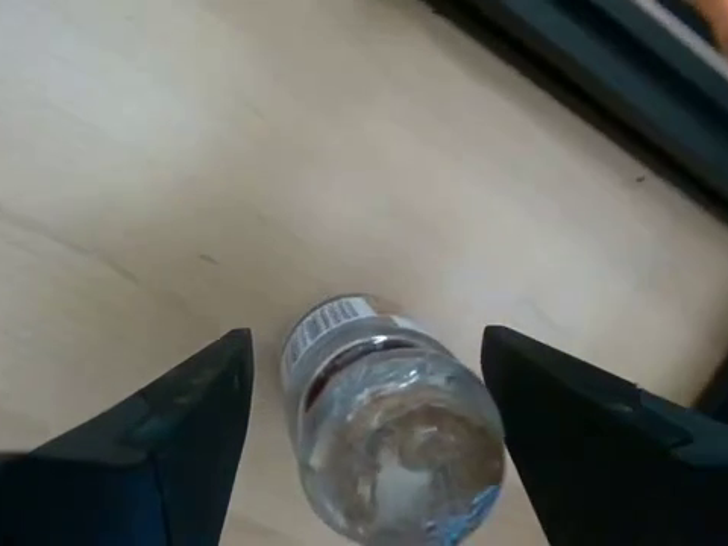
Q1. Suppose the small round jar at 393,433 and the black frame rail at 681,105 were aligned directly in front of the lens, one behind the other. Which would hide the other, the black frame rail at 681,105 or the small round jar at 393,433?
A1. the small round jar

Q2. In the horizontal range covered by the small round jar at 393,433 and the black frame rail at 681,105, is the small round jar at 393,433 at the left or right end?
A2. left

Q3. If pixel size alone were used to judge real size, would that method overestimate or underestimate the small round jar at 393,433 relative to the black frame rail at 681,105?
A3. overestimate

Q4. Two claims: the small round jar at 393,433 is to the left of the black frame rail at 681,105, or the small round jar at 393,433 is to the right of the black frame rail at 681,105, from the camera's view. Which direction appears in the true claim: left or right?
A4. left

